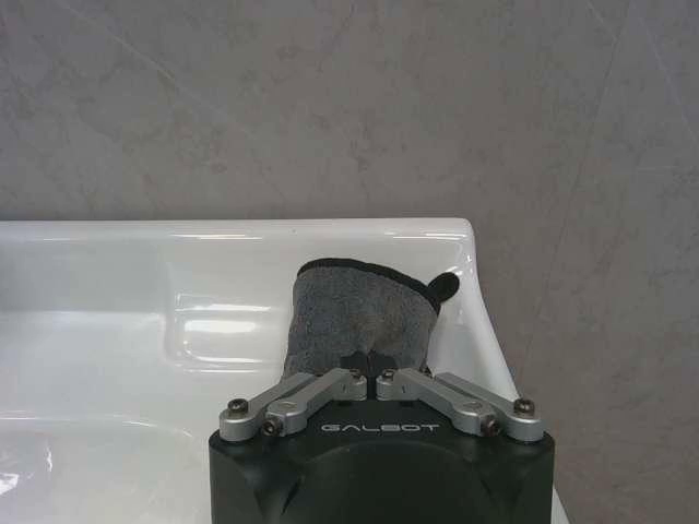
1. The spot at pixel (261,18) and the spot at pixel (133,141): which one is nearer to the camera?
The spot at pixel (261,18) is the nearer one.
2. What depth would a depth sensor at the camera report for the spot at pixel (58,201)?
Somewhere near 31.6 cm.
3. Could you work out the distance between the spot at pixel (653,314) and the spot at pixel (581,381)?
I get 9.6 cm.
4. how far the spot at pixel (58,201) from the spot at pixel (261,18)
That's roughly 20.3 cm.
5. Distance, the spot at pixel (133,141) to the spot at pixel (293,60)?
Roughly 12.4 cm.
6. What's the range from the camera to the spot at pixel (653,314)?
Maybe 38.5 cm.
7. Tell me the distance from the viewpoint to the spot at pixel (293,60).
That's 26.5 cm.
